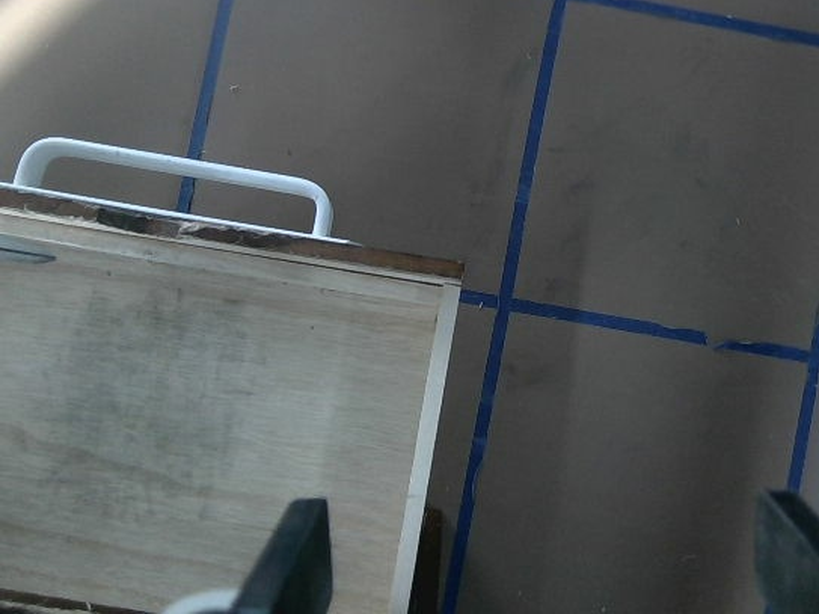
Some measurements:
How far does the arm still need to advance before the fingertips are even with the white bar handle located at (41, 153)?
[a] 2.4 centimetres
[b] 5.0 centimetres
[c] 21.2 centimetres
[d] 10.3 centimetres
c
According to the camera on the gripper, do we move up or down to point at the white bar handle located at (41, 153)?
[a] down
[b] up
b
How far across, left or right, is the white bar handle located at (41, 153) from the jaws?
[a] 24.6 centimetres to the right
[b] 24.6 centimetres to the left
b
